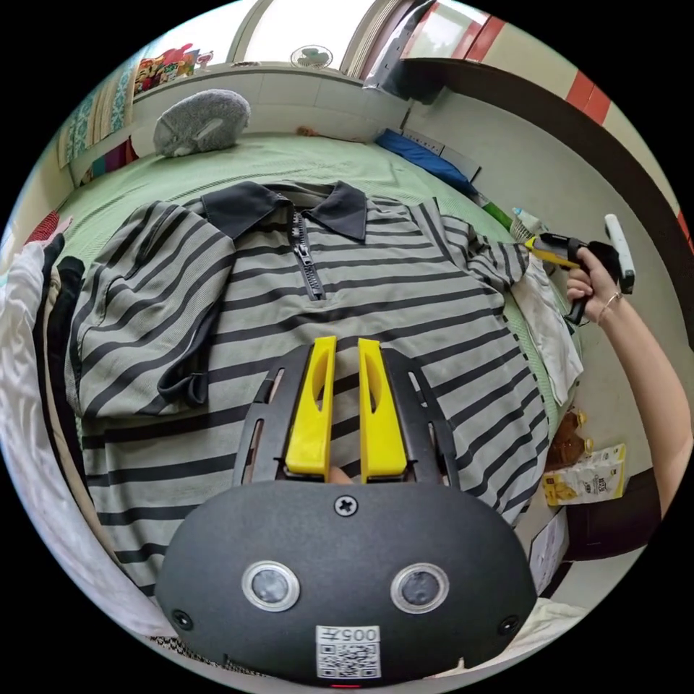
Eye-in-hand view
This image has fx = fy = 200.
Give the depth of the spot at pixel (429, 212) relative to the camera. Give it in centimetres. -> 31 centimetres
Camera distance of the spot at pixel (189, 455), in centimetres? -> 11 centimetres
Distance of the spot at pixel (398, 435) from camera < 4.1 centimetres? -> no
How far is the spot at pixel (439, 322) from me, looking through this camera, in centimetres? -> 21 centimetres
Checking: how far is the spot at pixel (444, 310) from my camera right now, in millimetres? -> 224 millimetres
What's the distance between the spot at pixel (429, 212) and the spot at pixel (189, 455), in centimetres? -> 48 centimetres
